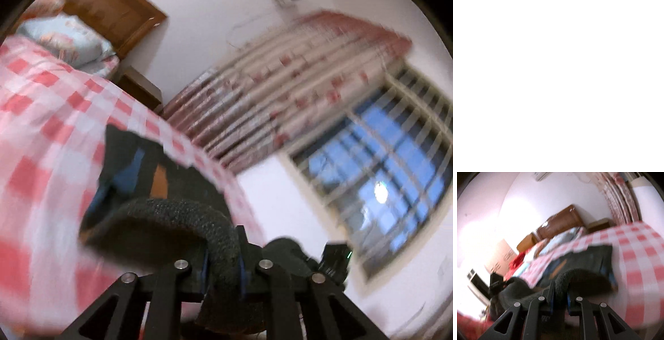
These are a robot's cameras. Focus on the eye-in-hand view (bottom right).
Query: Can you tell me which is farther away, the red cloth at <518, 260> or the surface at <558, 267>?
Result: red cloth at <518, 260>
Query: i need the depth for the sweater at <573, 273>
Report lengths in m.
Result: 0.110
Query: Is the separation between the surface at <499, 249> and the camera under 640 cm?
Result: Yes.
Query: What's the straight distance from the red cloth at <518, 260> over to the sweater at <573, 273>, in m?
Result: 2.933
